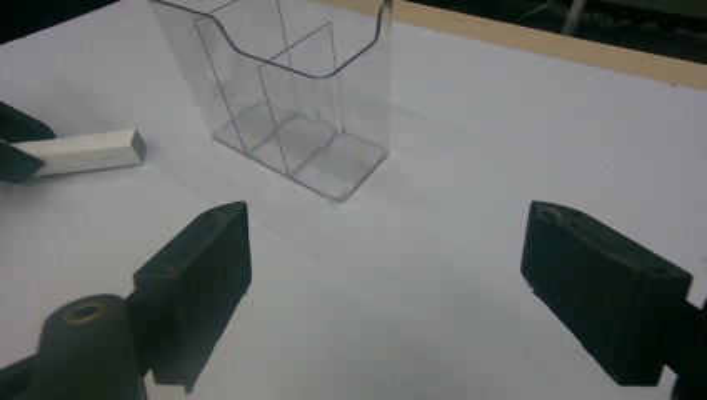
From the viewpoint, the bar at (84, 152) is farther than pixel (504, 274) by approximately 5.6 centimeters.
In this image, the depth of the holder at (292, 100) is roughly 18.1 centimeters.
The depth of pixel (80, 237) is 22.0 centimeters.
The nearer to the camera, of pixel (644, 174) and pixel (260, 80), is pixel (260, 80).
